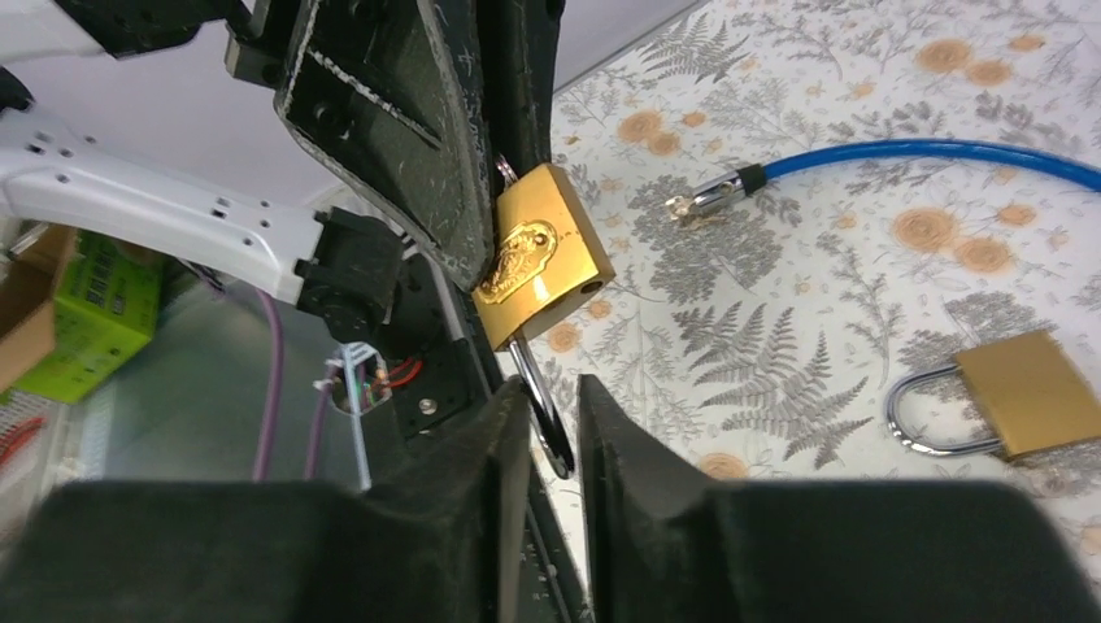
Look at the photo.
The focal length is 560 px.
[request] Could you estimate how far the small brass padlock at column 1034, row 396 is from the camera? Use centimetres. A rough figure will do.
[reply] 31cm
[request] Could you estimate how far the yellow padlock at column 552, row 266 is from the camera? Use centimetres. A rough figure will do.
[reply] 12cm
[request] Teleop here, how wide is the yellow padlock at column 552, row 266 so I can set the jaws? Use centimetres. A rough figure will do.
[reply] 3cm
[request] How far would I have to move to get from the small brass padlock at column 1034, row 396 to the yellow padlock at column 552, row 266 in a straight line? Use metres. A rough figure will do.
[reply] 0.34m
